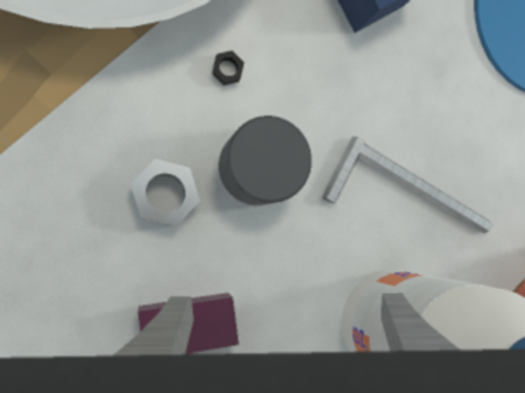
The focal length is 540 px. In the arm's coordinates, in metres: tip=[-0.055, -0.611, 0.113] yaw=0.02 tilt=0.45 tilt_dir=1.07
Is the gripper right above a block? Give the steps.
Block: at (207, 322)
Spot straight below the gripper: (219, 263)
Gap right in the image ≈ -0.007 m
Gap up in the image ≈ -0.025 m
Image right, in the arm's axes = (cos(yaw), sin(yaw)) = (cos(0.02), sin(0.02)) = (1.000, 0.020)
Image up, in the arm's axes = (-sin(yaw), cos(yaw)) = (-0.020, 1.000)
Move = gap right · image right + gap up · image up = -0.007 · (1.000, 0.020) + (-0.025) · (-0.020, 1.000) = (-0.007, -0.025) m
Goal = tip + move = (-0.055, -0.611) + (-0.007, -0.025) = (-0.062, -0.636) m
Distance to move = √((-0.007)² + (-0.025)²) = 0.026 m
Lined up (within 0.02 m)? 0.026 ≥ 0.02, so no
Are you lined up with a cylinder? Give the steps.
Cylinder: at (266, 161)
Spot straight below the gripper: (219, 263)
Gap right in the image ≈ 0.016 m
Gap up in the image ≈ 0.043 m
Image right, in the arm's axes = (cos(yaw), sin(yaw)) = (cos(0.02), sin(0.02)) = (1.000, 0.020)
Image up, in the arm's axes = (-sin(yaw), cos(yaw)) = (-0.020, 1.000)
Move = gap right · image right + gap up · image up = 0.016 · (1.000, 0.020) + 0.043 · (-0.020, 1.000) = (0.015, 0.043) m
Goal = tip + move = (-0.055, -0.611) + (0.015, 0.043) = (-0.040, -0.568) m
Distance to move = √(0.015² + 0.043²) = 0.046 m
Lined up (within 0.02 m)? 0.046 ≥ 0.02, so no
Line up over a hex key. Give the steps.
Hex key: at (401, 177)
Spot straight below the gripper: (219, 263)
Gap right in the image ≈ 0.089 m
Gap up in the image ≈ 0.040 m
Image right, in the arm's axes = (cos(yaw), sin(yaw)) = (cos(0.02), sin(0.02)) = (1.000, 0.020)
Image up, in the arm's axes = (-sin(yaw), cos(yaw)) = (-0.020, 1.000)
Move = gap right · image right + gap up · image up = 0.089 · (1.000, 0.020) + 0.040 · (-0.020, 1.000) = (0.088, 0.042) m
Goal = tip + move = (-0.055, -0.611) + (0.088, 0.042) = (0.033, -0.569) m
Distance to move = √(0.088² + 0.042²) = 0.098 m
Lined up already (within 0.02 m)? 0.098 ≥ 0.02, so no
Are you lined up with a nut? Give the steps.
Nut: at (169, 170)
Spot straight below the gripper: (219, 263)
Gap right in the image ≈ -0.022 m
Gap up in the image ≈ 0.040 m
Image right, in the arm's axes = (cos(yaw), sin(yaw)) = (cos(0.02), sin(0.02)) = (1.000, 0.020)
Image up, in the arm's axes = (-sin(yaw), cos(yaw)) = (-0.020, 1.000)
Move = gap right · image right + gap up · image up = -0.022 · (1.000, 0.020) + 0.040 · (-0.020, 1.000) = (-0.023, 0.040) m
Goal = tip + move = (-0.055, -0.611) + (-0.023, 0.040) = (-0.078, -0.571) m
Distance to move = √((-0.023)² + 0.040²) = 0.046 m
Lined up (within 0.02 m)? 0.046 ≥ 0.02, so no
